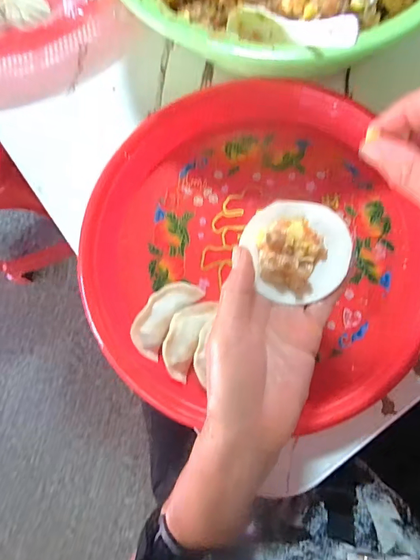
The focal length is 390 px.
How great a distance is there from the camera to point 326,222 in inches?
10.30

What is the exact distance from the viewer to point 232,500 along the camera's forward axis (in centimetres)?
24.9

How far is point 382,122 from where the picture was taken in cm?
19.6

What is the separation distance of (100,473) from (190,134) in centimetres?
91.2

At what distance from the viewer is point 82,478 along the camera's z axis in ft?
3.325

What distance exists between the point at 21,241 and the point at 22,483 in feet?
2.048

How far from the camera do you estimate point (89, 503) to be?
3.290ft

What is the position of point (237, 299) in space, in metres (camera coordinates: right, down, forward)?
(0.020, 0.011, 0.241)

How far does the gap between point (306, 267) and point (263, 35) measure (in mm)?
219

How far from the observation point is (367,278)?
34.5cm

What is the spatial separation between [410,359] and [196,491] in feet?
0.645

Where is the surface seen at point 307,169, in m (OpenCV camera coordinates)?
(0.099, -0.109, 0.369)

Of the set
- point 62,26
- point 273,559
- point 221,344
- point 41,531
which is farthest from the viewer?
point 41,531

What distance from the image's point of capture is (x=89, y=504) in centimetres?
100.3

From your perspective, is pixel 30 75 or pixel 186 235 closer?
pixel 186 235

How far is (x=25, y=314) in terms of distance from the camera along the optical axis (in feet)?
3.665

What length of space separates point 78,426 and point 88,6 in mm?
929

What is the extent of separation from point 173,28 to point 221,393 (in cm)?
28.0

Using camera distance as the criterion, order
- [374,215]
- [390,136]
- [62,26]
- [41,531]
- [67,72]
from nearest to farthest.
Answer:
[390,136], [374,215], [62,26], [67,72], [41,531]

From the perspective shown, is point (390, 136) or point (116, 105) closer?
point (390, 136)

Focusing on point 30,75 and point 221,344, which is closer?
point 221,344

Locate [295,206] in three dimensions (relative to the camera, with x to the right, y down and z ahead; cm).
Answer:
(6.3, -5.4, 27.1)

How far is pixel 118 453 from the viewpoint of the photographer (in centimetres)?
100.5
